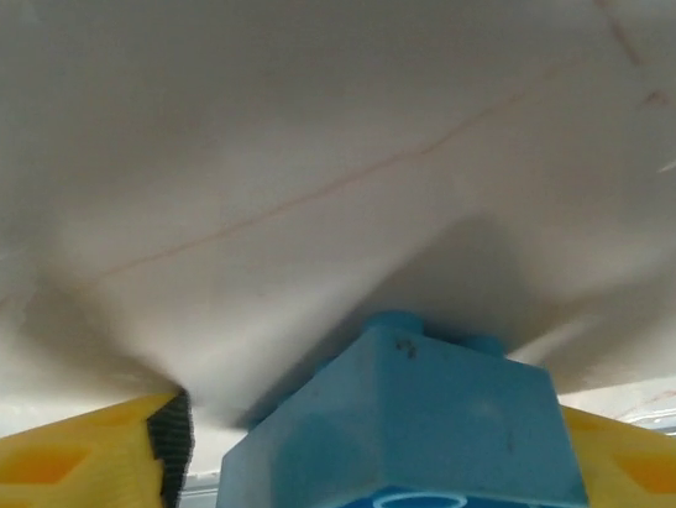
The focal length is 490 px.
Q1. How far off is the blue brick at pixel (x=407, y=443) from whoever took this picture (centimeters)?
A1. Roughly 5.4 centimeters.

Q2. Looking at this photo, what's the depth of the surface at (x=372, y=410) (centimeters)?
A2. Looks like 5.7 centimeters.

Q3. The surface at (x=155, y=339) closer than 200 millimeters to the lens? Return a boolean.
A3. true

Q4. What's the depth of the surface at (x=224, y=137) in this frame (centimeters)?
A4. I'd say 4.5 centimeters.

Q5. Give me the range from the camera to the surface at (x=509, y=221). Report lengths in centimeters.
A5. About 5.5 centimeters from the camera.

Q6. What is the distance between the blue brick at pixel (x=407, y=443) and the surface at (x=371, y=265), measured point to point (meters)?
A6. The distance is about 0.021 meters.

